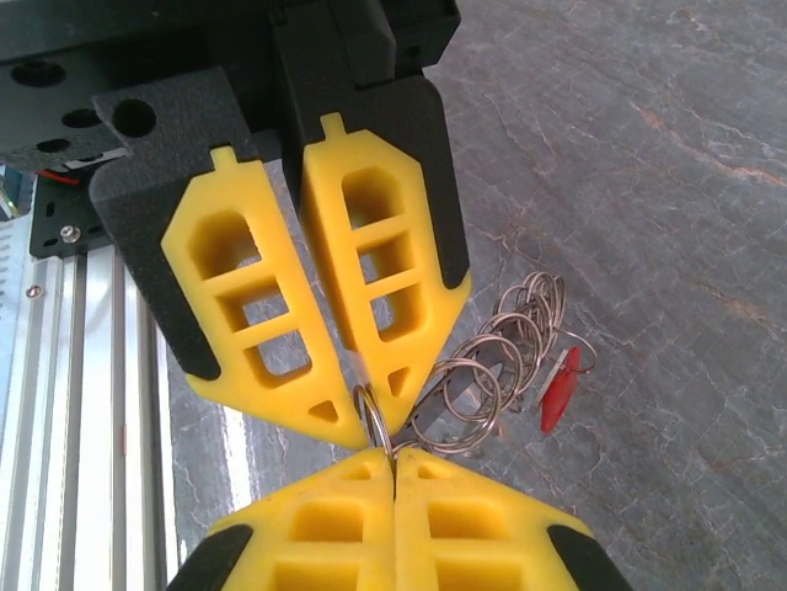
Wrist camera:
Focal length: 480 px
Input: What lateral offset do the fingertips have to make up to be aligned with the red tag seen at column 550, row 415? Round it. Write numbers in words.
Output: Right: eight centimetres
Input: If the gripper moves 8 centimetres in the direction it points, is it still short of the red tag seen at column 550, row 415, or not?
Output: Yes
